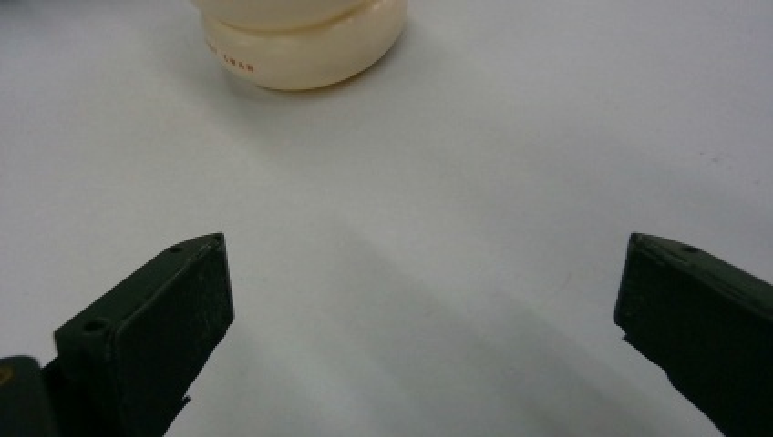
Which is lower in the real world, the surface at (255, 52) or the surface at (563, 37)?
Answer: The surface at (563, 37) is lower.
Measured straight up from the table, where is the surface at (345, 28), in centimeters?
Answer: Its height is 2.9cm.
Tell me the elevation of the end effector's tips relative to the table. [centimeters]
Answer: The tips are 2.9cm up.
